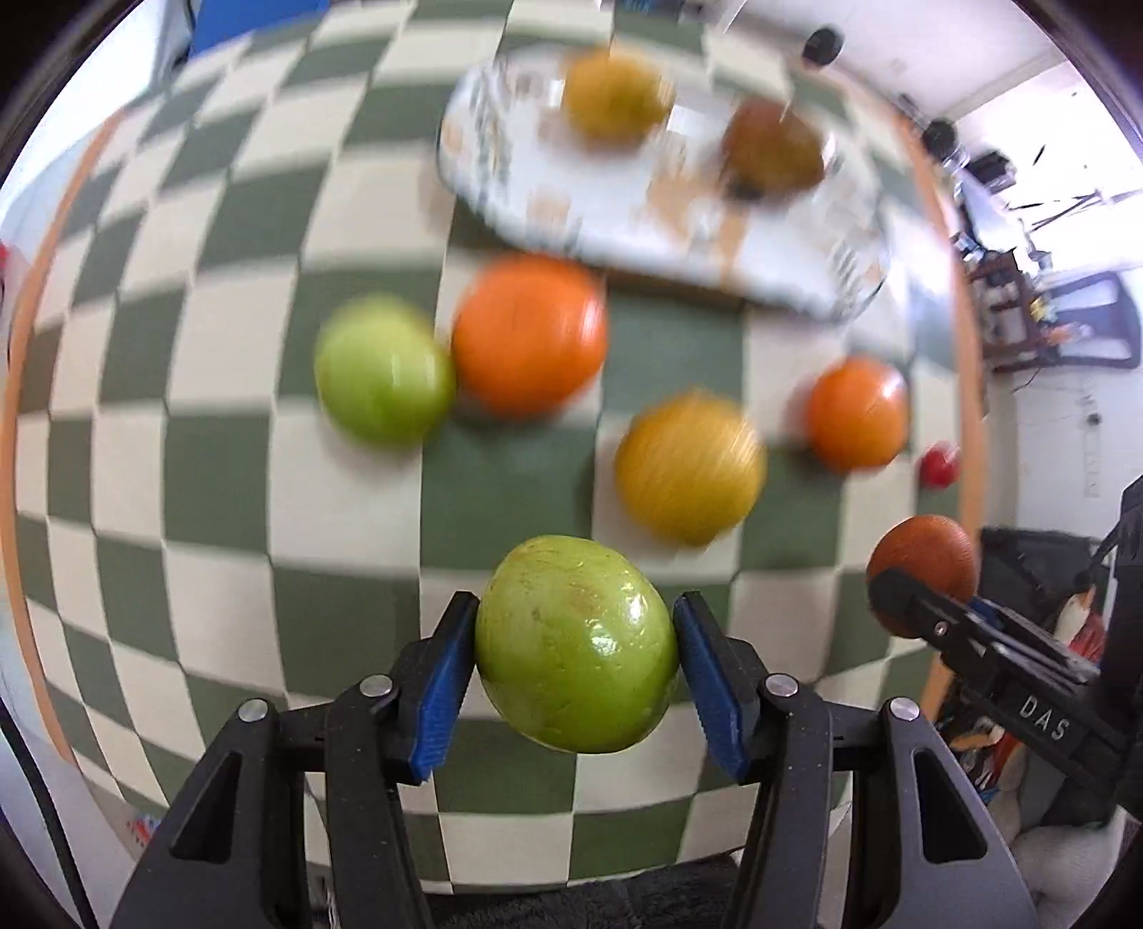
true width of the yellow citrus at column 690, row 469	61 mm
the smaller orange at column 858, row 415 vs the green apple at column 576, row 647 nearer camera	the green apple
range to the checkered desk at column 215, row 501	162 mm
